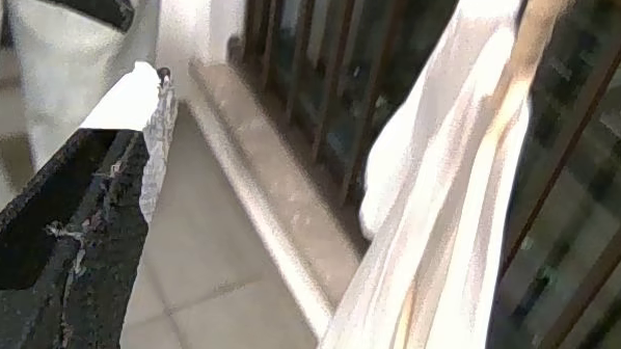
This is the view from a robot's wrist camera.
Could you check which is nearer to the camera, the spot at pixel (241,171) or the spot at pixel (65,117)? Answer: the spot at pixel (65,117)
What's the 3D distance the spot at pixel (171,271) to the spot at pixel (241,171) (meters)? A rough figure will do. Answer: 0.3 metres
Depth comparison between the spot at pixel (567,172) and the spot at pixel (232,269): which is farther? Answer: the spot at pixel (232,269)
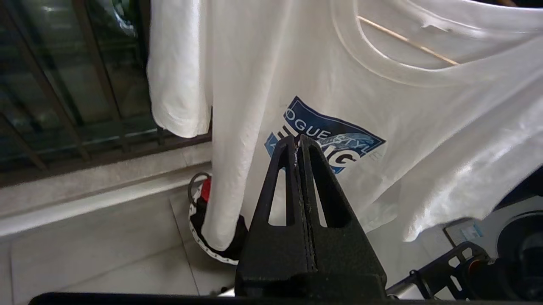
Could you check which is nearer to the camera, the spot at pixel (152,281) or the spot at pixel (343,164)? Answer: the spot at pixel (343,164)
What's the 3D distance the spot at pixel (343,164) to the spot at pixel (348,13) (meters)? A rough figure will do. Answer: 0.2 metres
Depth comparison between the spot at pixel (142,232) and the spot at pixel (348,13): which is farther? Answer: the spot at pixel (142,232)
